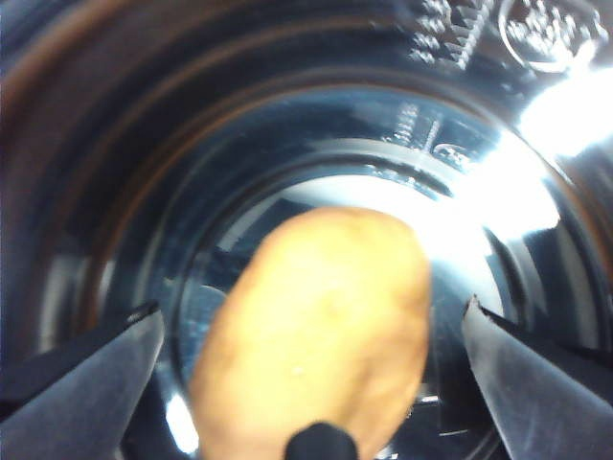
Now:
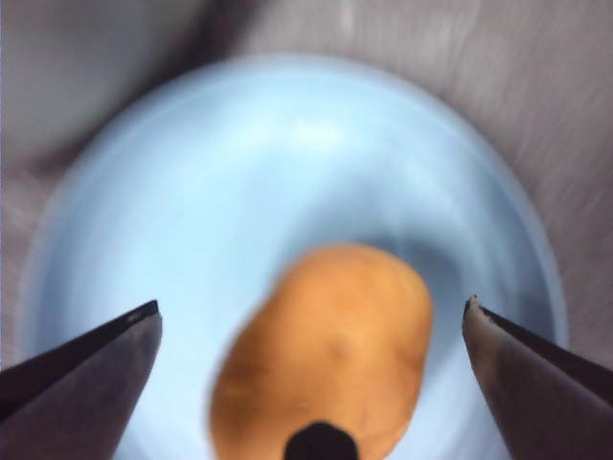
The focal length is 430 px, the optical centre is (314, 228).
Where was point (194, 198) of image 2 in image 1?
out of view
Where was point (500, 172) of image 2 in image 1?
out of view
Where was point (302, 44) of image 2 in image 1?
out of view
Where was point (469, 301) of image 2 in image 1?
on the gripper
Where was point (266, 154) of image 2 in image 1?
out of view
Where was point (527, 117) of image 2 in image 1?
out of view
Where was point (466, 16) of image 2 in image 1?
out of view
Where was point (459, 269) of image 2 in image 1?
out of view
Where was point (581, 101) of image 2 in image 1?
out of view
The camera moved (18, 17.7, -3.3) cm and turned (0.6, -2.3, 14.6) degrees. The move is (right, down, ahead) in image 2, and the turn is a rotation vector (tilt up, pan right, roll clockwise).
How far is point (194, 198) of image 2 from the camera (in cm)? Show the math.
Match in image 1: out of view, so can't triangulate
Depth by eye ≈ 18.9 cm
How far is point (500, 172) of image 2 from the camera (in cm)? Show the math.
Match in image 1: out of view, so can't triangulate
Depth by eye ≈ 15.2 cm
